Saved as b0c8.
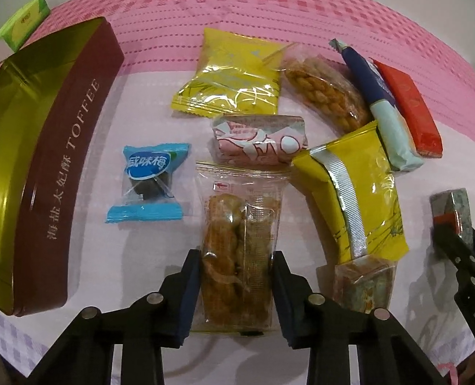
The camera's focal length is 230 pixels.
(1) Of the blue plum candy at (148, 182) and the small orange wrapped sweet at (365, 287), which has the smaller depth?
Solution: The small orange wrapped sweet.
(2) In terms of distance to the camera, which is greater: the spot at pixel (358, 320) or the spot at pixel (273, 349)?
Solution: The spot at pixel (273, 349).
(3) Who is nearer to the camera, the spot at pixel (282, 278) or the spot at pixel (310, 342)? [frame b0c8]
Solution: The spot at pixel (310, 342).
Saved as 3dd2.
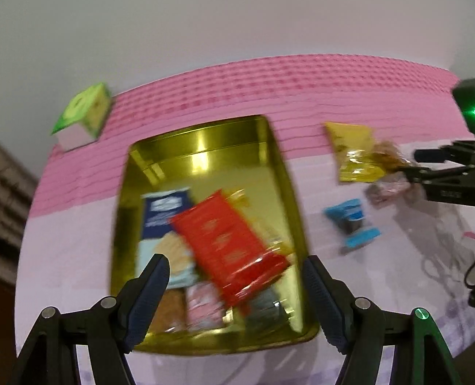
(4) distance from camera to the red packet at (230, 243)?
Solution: Approx. 183 mm.
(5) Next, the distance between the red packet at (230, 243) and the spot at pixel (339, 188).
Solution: Approx. 143 mm.
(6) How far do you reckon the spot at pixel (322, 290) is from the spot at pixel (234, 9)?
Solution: Approx. 468 mm.
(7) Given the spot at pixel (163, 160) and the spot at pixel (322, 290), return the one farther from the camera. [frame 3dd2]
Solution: The spot at pixel (163, 160).
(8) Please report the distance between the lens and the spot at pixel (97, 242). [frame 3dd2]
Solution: Approx. 244 mm.
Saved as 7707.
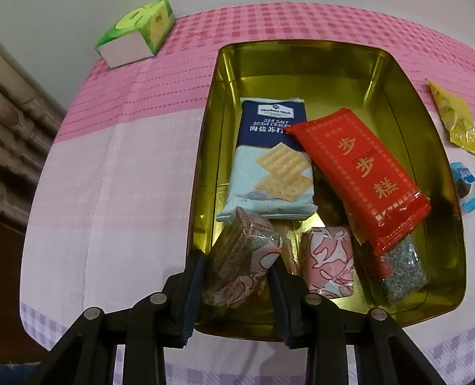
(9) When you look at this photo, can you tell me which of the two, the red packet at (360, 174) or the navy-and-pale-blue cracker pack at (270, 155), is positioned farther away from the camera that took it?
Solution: The navy-and-pale-blue cracker pack.
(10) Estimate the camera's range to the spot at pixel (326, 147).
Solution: Approx. 137 mm.
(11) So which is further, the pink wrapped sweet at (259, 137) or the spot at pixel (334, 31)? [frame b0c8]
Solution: The spot at pixel (334, 31).
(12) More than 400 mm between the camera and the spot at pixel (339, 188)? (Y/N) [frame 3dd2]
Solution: N.
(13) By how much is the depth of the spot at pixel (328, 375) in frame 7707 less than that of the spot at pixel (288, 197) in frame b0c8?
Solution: 94 mm.
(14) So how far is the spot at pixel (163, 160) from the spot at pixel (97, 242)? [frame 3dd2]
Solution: Approx. 142 mm.
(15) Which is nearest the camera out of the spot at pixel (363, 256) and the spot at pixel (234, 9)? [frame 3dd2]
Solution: The spot at pixel (363, 256).
